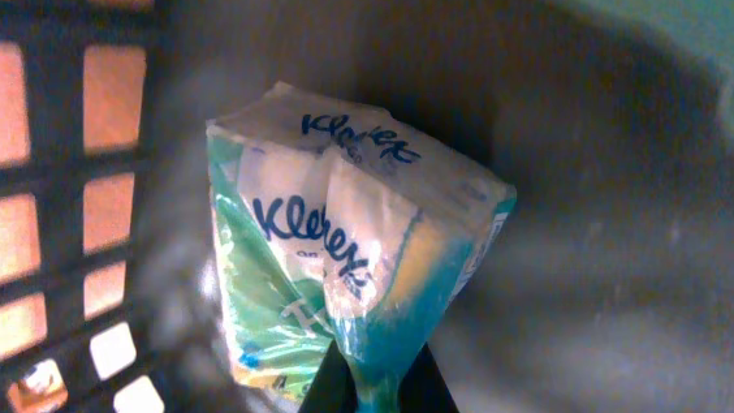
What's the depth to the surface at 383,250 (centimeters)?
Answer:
6.3
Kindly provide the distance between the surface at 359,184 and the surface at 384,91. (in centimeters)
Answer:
3.7
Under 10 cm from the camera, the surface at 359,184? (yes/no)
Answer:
Yes
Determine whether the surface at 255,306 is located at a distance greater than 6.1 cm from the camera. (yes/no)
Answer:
Yes
